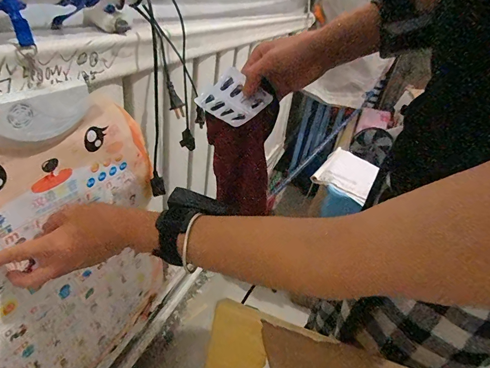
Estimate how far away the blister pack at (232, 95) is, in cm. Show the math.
Edge pixels: (204, 111), (244, 75)
True size ≈ 6.7 cm
Apparent size = √((244 - 204)² + (111 - 75)²) = 54 px
Focal length ≈ 310 px
Depth = focal length · true size / apparent size = 310 · 6.7 / 54 = 38.5 cm
